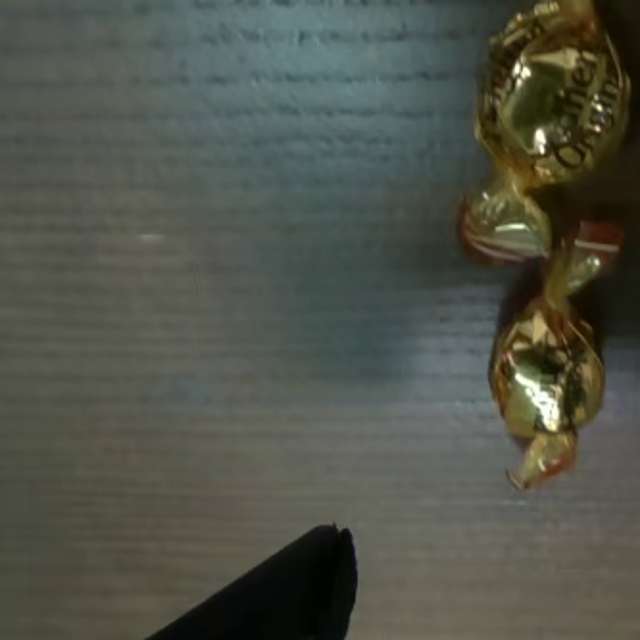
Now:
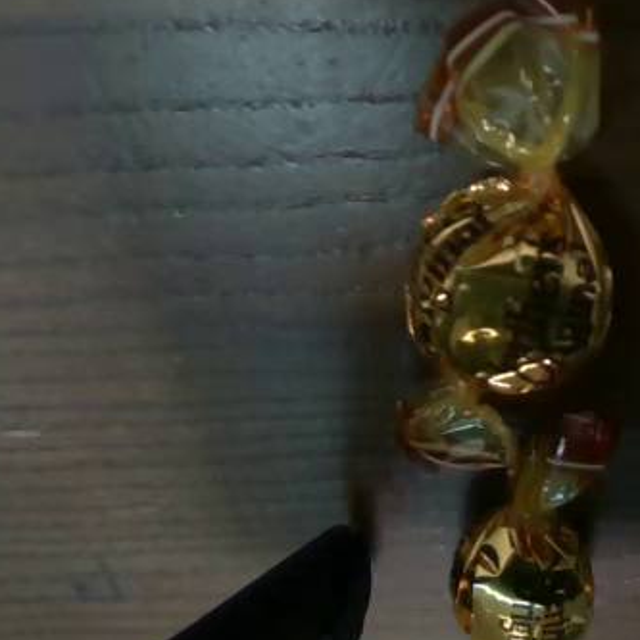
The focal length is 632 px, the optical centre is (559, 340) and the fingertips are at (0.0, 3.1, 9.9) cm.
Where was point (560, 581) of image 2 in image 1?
[579, 352]
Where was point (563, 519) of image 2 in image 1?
[581, 315]
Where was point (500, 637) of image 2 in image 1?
[530, 405]
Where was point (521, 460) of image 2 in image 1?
[554, 248]
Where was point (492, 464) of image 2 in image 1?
[532, 252]
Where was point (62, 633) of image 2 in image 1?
[155, 435]
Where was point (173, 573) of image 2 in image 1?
[254, 377]
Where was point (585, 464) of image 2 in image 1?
[602, 244]
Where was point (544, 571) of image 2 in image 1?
[567, 345]
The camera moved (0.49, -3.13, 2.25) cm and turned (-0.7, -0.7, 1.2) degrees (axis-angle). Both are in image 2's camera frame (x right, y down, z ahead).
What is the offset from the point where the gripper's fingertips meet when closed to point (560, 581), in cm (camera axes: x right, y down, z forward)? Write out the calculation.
Match in image 1: (579, 352)
Lens distortion: small
With the camera's turn undone = (579, 352) rotated by (0.7, 0.7, -1.2) degrees = (587, 344)
Disparity in y = 344 - 581 = -237 px
Pixels from centre = 344 - 340 = 4 px
Depth = (focal length * move down - pixels from centre * move ahead) / disparity = (632 * (-3.13) - 4 * 2.25) / (-237) = (-1978.16 - 9) / (-237) = -1987.16 / (-237) = 8.4 cm
Right of the camera = (x - centre x) * depth / focal length = (560 - 559) * 8.4 / 632 = 0.0 cm
Down from the camera = (y - centre y) * depth / focal length = (581 - 340) * 8.4 / 632 = 3.2 cm
Offset = (right, down, depth) - fingertips = (0.0, 3.2, 8.4) - (0.0, 3.1, 9.9) = (0.0, 0.1, -1.5) cm
Would the fingertips close on that exact spot? yes
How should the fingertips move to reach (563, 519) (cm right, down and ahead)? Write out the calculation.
Match in image 1: (581, 315)
Lens distortion: small
With the camera's turn undone = (581, 315) rotated by (0.7, 0.7, -1.2) degrees = (588, 307)
Disparity in y = 307 - 519 = -212 px
Pixels from centre = 307 - 340 = -33 px
Depth = (focal length * move down - pixels from centre * move ahead) / disparity = (632 * (-3.13) - (-33) * 2.25) / (-212) = (-1978.16 - (-74.25)) / (-212) = -1903.91 / (-212) = 9.0 cm
Right of the camera = (x - centre x) * depth / focal length = (563 - 559) * 9.0 / 632 = 0.1 cm
Down from the camera = (y - centre y) * depth / focal length = (519 - 340) * 9.0 / 632 = 2.5 cm
Offset = (right, down, depth) - fingertips = (0.1, 2.5, 9.0) - (0.0, 3.1, 9.9) = (0.1, -0.6, -0.9) cm
Would the fingertips close on that exact spot? yes
